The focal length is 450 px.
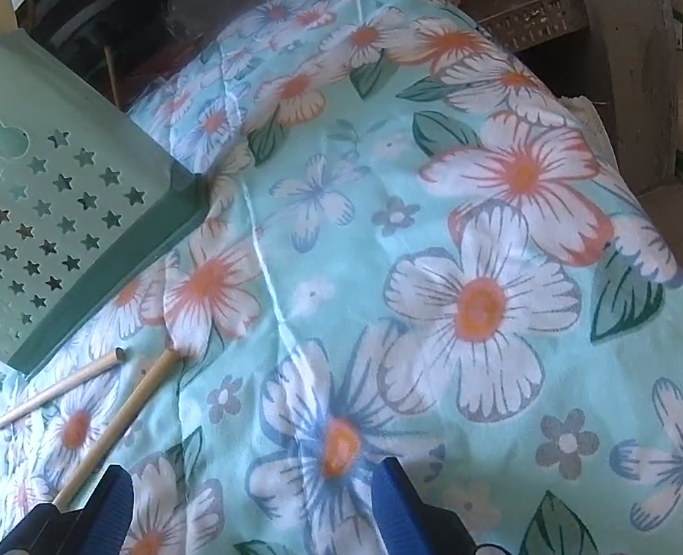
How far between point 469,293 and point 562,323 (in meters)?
0.03

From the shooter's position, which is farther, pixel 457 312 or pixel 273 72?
pixel 273 72

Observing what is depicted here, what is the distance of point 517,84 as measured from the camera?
0.18 meters

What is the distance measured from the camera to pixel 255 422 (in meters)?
0.15

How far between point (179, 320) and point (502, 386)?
0.443 feet

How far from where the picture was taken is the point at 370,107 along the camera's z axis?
20.7cm

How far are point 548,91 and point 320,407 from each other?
0.573ft

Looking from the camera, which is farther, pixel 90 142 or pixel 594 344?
pixel 90 142

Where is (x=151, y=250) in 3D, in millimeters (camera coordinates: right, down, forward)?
(-98, -16, 221)

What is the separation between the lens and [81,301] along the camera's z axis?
225 millimetres

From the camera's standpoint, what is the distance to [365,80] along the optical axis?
22.0 centimetres

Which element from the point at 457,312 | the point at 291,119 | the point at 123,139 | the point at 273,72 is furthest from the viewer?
the point at 273,72

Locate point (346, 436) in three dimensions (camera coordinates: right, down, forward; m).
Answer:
(0.002, 0.047, 0.131)

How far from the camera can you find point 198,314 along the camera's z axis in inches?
7.25

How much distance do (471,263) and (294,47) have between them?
0.21m

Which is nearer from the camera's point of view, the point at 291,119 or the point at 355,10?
the point at 291,119

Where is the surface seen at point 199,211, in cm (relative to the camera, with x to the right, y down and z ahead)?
(-7.1, -3.5, 22.0)

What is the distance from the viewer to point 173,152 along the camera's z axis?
0.28 meters

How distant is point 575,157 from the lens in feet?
0.49

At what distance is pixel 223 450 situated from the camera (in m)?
0.14

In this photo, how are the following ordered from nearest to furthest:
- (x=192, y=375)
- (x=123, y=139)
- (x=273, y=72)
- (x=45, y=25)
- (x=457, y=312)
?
(x=457, y=312)
(x=192, y=375)
(x=123, y=139)
(x=273, y=72)
(x=45, y=25)

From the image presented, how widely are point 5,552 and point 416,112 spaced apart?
21.1cm

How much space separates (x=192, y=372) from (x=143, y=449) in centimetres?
3.9
